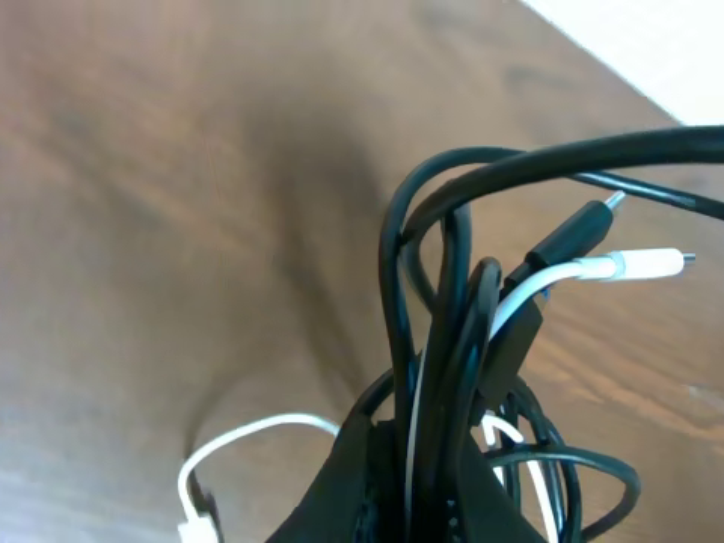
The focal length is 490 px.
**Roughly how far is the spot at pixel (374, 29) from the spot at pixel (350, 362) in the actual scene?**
about 9.9 inches

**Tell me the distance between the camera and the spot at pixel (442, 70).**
about 15.4 inches

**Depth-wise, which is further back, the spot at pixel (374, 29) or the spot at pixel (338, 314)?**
the spot at pixel (374, 29)

